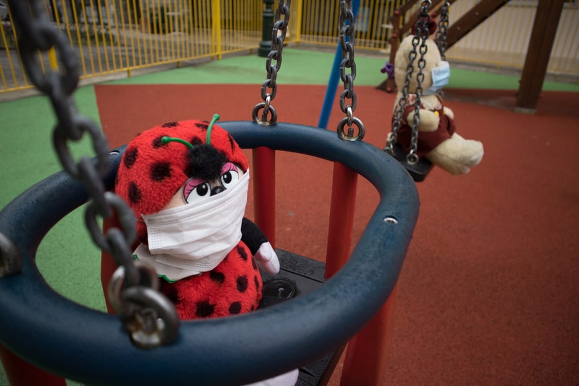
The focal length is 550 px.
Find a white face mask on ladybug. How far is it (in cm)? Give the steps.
Pixel: (195, 233)
Endpoints: (149, 262), (246, 200)
Size in the image = √((246 - 149)² + (262 - 200)²) = 115 px
Actual size ≈ 16.8 cm
Depth = focal length · actual size / size in the image = 550 · 16.8 / 115 = 80.3 cm
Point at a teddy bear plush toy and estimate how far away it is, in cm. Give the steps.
Pixel: (432, 112)
Endpoints: (406, 37), (453, 174)
Size in the image = √((453 - 406)² + (174 - 37)²) = 145 px
Actual size ≈ 40.6 cm
Depth = focal length · actual size / size in the image = 550 · 40.6 / 145 = 154.0 cm
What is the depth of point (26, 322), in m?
0.608
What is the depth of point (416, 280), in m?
1.638
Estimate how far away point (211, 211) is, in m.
0.801
